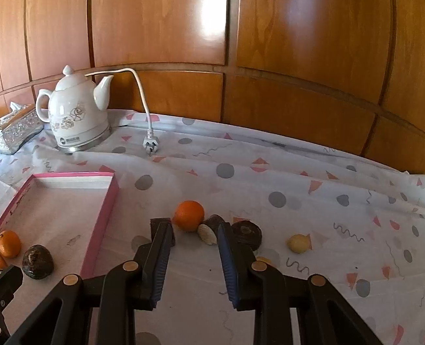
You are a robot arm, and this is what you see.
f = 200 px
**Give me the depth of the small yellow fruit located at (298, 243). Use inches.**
About 9.0 inches

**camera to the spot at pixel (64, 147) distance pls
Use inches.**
About 14.5 inches

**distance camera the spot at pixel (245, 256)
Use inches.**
About 3.5 inches

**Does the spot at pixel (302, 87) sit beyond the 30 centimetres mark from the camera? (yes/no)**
Yes

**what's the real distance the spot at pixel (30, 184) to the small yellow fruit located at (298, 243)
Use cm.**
About 44.0 centimetres

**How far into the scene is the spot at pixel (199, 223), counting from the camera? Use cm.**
About 23.5 centimetres

